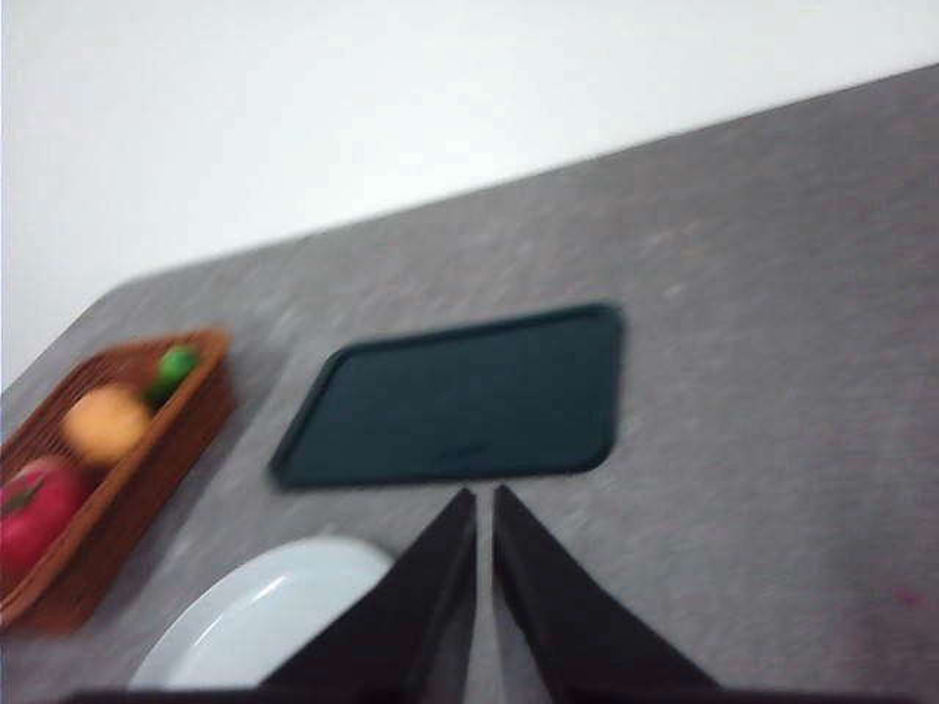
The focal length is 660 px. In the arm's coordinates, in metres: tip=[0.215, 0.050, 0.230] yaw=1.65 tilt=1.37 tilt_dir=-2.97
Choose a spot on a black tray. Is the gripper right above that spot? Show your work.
Black tray: at (455, 398)
Where the gripper would land: below the image
Offset right in the image ≈ -0.103 m
Offset up in the image ≈ 0.301 m
Image right, in the arm's axes = (cos(yaw), sin(yaw)) = (cos(1.65), sin(1.65)) = (-0.079, 0.997)
Image up, in the arm's axes = (-sin(yaw), cos(yaw)) = (-0.997, -0.079)
Move = offset right * image right + offset up * image up = -0.103 * (-0.079, 0.997) + 0.301 * (-0.997, -0.079) = (-0.292, -0.126) m
New position = tip + move = (0.215, 0.050) + (-0.292, -0.126) = (-0.077, -0.076) m
Length of the move = sqrt((-0.292)^2 + (-0.126)^2) = 0.318 m
Lined up (within 0.02 m)? 0.318 >= 0.02, so no
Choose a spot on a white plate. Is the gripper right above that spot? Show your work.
White plate: at (256, 624)
Where the gripper would land: below the image
Offset right in the image ≈ -0.231 m
Offset up in the image ≈ 0.153 m
Image right, in the arm's axes = (cos(yaw), sin(yaw)) = (cos(1.65), sin(1.65)) = (-0.079, 0.997)
Image up, in the arm's axes = (-sin(yaw), cos(yaw)) = (-0.997, -0.079)
Move = offset right * image right + offset up * image up = -0.231 * (-0.079, 0.997) + 0.153 * (-0.997, -0.079) = (-0.134, -0.242) m
New position = tip + move = (0.215, 0.050) + (-0.134, -0.242) = (0.081, -0.192) m
Length of the move = sqrt((-0.134)^2 + (-0.242)^2) = 0.277 m
Lined up (within 0.02 m)? 0.277 >= 0.02, so no
